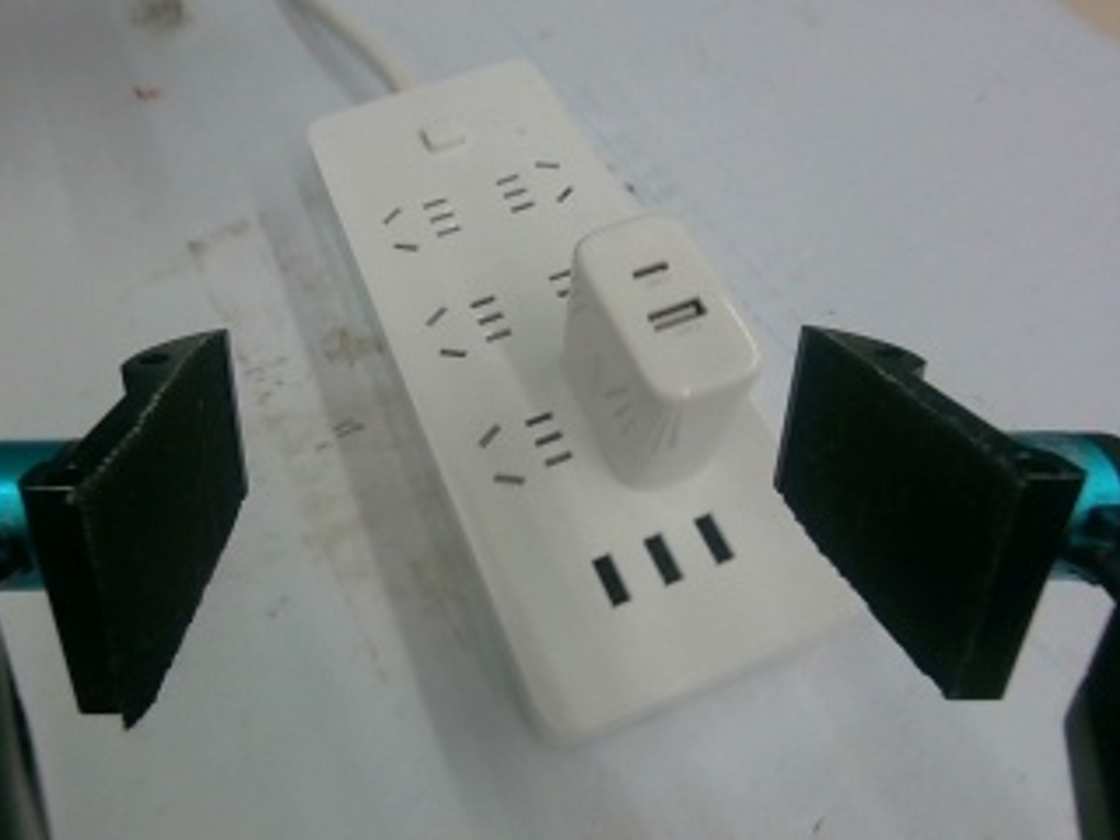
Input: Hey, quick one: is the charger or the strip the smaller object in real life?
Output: charger
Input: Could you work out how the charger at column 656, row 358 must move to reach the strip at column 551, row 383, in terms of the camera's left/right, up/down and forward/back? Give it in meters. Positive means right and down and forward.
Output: -0.017, 0.003, 0.046
